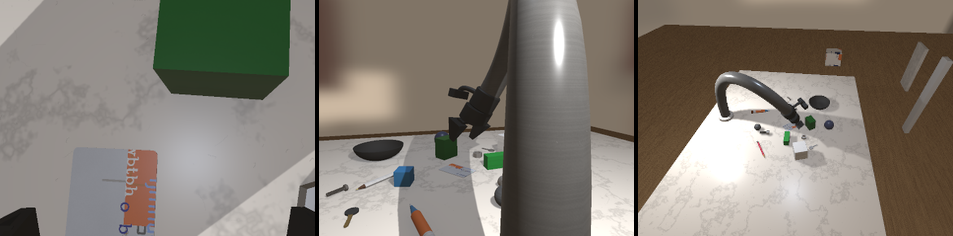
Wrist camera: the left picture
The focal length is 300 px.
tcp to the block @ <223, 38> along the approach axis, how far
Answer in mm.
42 millimetres
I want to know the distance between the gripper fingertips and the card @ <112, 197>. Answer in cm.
8.4 centimetres
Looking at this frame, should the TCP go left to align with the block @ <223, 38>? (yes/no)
no
